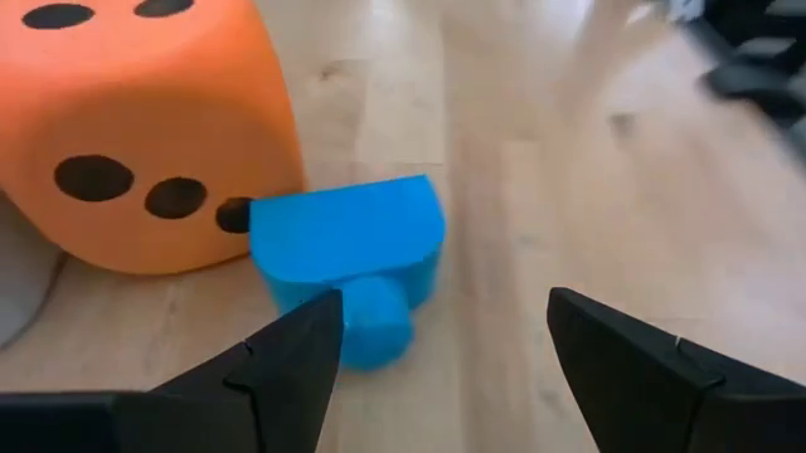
Can you tell me the distance from the gripper's fingers to the blue block at pixel (350, 238)?
=> 4.1 centimeters.
Tell me if the tool tip is pointed at the orange block at pixel (149, 134) with no more than 4 centimeters of miss. Yes or no?
=> No.
How much reach is still needed along the approach axis to get level with the orange block at pixel (149, 134)?
=> 2.4 centimeters.
